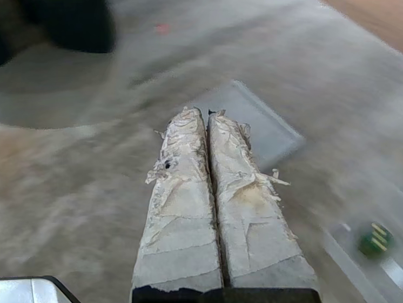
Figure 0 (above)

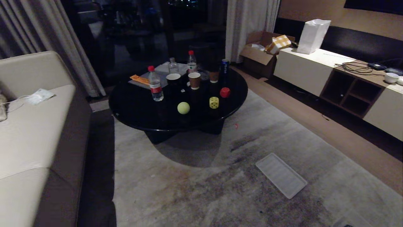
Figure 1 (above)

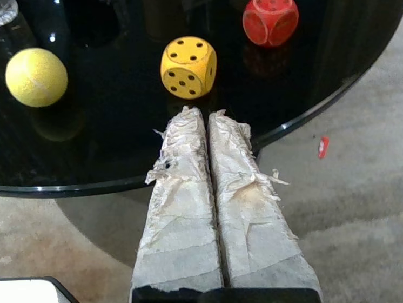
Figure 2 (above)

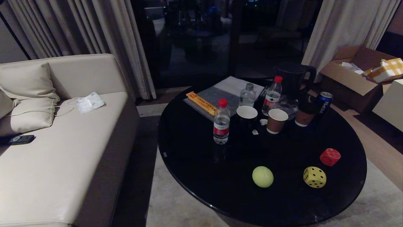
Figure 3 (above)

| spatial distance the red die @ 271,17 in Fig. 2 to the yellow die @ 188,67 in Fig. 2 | 12.1 cm. |
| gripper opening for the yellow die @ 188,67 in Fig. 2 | 6.0 cm. |
